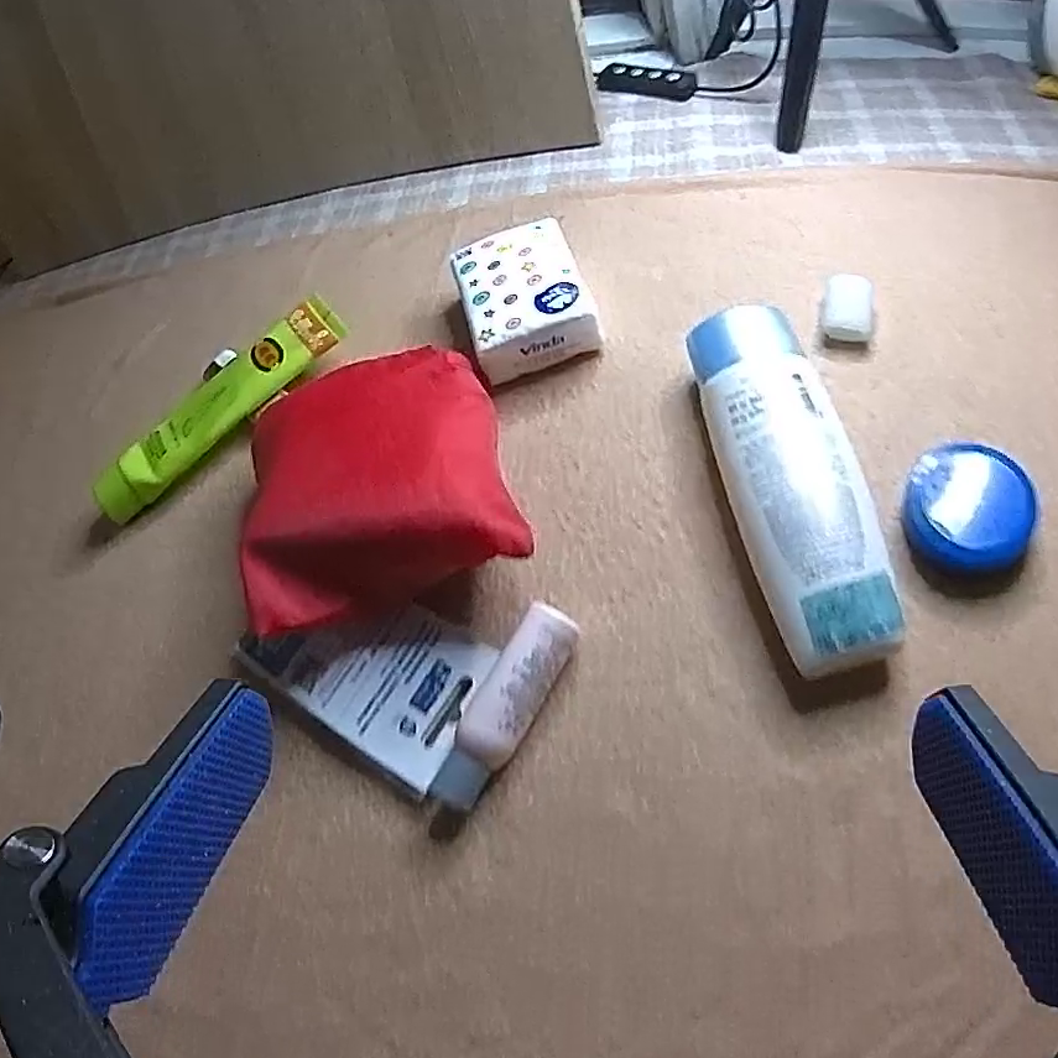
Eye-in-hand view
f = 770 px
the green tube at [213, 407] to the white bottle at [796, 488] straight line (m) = 0.279
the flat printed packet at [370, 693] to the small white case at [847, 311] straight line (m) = 0.244
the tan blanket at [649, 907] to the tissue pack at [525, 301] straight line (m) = 0.242
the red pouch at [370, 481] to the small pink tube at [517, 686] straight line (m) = 0.088
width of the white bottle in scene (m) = 0.048
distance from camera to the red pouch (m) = 0.262
